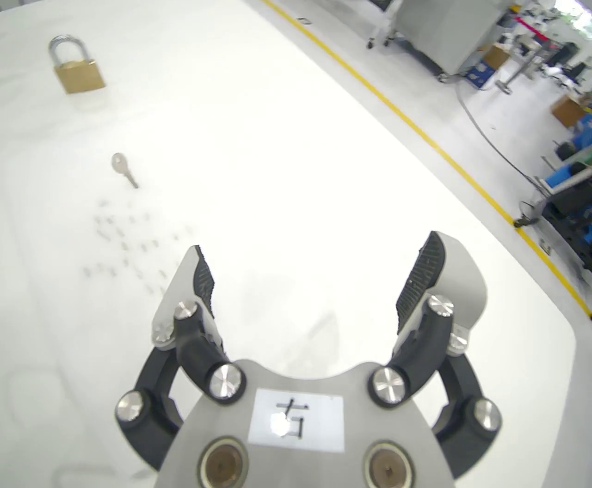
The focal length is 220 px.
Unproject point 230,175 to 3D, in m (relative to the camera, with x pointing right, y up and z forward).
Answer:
(-0.084, 0.066, 0.254)

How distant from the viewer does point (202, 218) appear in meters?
0.223

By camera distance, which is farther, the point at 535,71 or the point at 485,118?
the point at 535,71

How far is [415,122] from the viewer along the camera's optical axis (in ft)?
6.415

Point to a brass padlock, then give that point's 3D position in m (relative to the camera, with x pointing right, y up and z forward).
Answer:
[77,69], at (-0.264, 0.189, 0.222)

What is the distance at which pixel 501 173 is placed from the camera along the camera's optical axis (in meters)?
2.048

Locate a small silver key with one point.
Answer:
(123, 169)

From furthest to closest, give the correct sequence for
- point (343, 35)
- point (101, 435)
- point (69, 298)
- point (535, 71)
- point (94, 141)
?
point (535, 71), point (343, 35), point (94, 141), point (69, 298), point (101, 435)

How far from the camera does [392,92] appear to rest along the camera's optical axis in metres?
2.064

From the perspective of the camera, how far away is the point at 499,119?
2622 mm

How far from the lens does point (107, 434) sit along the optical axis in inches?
5.42

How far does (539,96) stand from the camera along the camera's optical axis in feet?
12.683

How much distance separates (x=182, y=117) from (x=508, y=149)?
3268mm

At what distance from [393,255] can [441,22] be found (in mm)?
3295

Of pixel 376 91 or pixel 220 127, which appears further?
pixel 376 91

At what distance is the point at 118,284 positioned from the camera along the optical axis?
17.8 cm

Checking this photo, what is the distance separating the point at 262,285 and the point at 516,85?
18.907 feet

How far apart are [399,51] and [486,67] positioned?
1272 millimetres

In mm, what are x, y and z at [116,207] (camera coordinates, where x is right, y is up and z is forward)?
(-181, 24, 202)
